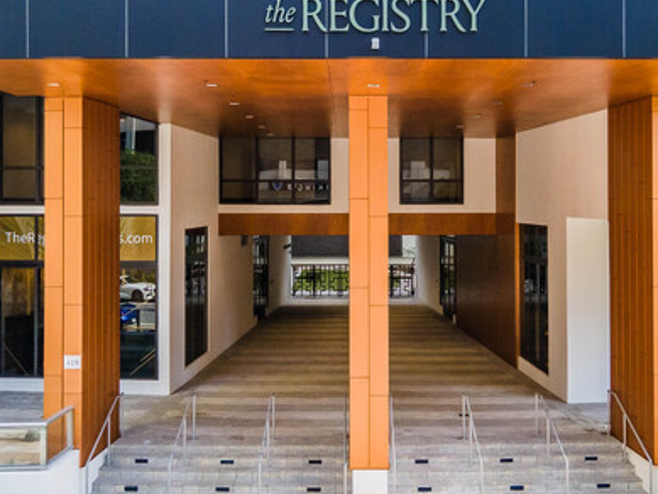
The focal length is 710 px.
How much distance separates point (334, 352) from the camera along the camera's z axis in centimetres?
1737

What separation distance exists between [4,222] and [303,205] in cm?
645

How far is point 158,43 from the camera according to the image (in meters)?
7.66

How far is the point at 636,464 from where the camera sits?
10094mm

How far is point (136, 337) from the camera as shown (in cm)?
1405

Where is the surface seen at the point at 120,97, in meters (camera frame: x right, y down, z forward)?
(-3.02, -2.19, 10.36)

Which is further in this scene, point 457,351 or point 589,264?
point 457,351

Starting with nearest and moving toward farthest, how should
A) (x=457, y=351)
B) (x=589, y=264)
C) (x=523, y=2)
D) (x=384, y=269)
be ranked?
(x=523, y=2), (x=384, y=269), (x=589, y=264), (x=457, y=351)

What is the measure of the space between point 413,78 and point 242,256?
38.3ft

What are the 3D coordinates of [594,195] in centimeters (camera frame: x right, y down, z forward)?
(448, -87, 1175)

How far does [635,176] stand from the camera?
10019 millimetres

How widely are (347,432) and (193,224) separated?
5.84 m

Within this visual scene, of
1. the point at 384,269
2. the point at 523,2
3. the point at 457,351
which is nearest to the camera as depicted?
the point at 523,2

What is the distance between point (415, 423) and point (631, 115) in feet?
19.4

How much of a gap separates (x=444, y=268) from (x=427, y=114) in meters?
11.2

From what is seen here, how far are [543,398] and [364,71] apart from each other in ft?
25.6

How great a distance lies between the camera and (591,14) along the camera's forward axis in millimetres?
7400

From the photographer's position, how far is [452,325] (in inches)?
833

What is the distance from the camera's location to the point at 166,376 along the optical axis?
13.9 metres

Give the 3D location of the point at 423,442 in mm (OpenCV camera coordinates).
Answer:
(1451, 2949, 10990)

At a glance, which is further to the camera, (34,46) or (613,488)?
(613,488)

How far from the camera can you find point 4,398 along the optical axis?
1399 cm

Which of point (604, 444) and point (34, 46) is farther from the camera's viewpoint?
point (604, 444)
